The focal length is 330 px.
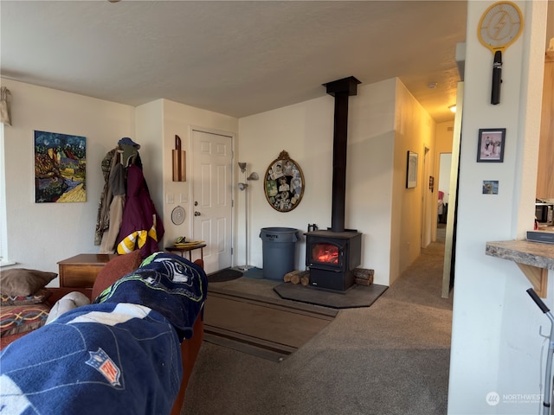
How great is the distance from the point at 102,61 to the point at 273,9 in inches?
62.7

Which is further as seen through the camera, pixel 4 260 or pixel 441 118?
pixel 441 118

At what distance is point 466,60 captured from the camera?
168cm

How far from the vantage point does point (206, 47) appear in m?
2.79

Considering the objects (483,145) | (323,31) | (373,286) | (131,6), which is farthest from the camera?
(373,286)

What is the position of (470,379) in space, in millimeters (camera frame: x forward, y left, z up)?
(1711, -997, -890)

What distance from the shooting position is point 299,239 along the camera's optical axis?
4.68m

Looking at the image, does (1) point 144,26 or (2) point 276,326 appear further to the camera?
(2) point 276,326

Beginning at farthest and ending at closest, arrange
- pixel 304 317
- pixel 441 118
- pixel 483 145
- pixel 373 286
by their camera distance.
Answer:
pixel 441 118 → pixel 373 286 → pixel 304 317 → pixel 483 145

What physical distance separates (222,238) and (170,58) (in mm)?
2743

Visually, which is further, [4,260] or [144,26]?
[4,260]

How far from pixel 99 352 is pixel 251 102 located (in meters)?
4.10

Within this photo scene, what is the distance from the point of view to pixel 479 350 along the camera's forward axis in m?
1.68

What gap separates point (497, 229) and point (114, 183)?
3500 millimetres

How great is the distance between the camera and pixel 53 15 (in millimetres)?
2148

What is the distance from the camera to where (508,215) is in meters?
1.59

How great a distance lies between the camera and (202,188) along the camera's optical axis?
15.1 feet

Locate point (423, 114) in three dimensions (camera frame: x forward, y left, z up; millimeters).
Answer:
(5777, -2553, 1619)

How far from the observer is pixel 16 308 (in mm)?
1567

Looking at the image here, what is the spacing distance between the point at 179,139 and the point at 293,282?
2.34 meters

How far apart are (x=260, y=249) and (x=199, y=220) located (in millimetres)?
1111

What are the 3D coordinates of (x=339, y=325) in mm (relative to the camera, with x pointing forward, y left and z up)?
(3039, -574, -1082)

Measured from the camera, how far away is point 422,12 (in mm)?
2611
